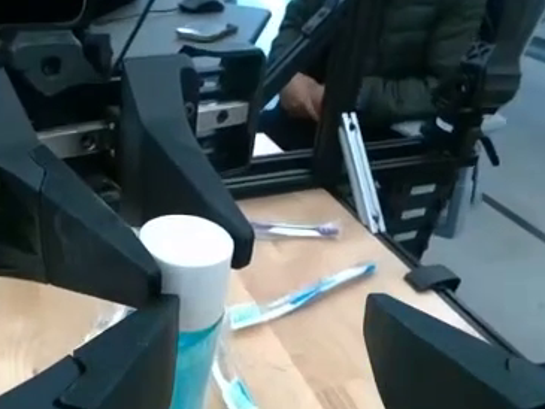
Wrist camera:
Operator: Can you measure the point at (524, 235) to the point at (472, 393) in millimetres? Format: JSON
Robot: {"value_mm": 2273}
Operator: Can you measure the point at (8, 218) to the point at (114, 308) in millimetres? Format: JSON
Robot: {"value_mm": 309}
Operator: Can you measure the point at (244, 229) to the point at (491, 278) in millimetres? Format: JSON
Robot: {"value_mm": 1893}
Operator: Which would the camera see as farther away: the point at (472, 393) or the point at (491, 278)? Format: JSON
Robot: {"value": "point at (491, 278)"}
